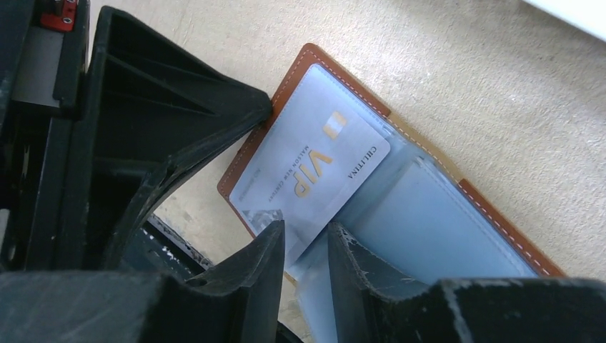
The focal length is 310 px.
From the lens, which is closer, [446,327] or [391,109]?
[446,327]

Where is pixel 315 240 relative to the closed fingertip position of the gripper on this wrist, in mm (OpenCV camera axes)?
(5, 5, 3)

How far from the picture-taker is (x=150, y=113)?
4.66 inches

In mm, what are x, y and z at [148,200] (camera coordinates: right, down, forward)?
(-51, 8, 97)

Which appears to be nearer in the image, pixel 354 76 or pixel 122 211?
pixel 122 211

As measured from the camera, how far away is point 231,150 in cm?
18.9

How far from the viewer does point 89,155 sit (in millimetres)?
85

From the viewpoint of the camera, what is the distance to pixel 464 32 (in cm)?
11.9

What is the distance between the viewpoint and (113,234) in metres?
0.08

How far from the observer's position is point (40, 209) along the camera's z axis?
7.3cm

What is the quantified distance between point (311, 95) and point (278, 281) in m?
0.09

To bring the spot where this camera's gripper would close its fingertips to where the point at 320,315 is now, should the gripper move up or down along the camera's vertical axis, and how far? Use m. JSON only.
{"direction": "down", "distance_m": 0.041}

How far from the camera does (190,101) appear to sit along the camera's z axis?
0.13 metres

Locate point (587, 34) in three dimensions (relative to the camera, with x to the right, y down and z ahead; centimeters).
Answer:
(9.1, -4.6, 10.0)

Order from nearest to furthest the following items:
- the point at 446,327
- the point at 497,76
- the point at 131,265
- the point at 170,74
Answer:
the point at 446,327 < the point at 497,76 < the point at 170,74 < the point at 131,265

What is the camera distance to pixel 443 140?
0.13 m

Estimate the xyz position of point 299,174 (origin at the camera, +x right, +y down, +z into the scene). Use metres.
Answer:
(-0.005, -0.001, 0.154)

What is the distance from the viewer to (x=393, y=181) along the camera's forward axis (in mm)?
129

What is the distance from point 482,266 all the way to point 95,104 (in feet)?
0.47

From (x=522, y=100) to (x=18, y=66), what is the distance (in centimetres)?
15.5

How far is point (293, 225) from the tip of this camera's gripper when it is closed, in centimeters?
1.0

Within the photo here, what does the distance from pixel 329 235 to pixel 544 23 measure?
0.11 meters

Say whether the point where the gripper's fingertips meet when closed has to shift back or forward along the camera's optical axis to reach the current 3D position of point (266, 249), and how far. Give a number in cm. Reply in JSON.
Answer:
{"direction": "back", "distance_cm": 4.8}

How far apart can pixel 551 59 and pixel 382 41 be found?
0.06 meters

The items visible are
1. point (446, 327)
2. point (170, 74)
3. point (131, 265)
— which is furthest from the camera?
point (131, 265)

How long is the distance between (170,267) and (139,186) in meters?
0.16

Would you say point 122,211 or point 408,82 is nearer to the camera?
point 122,211
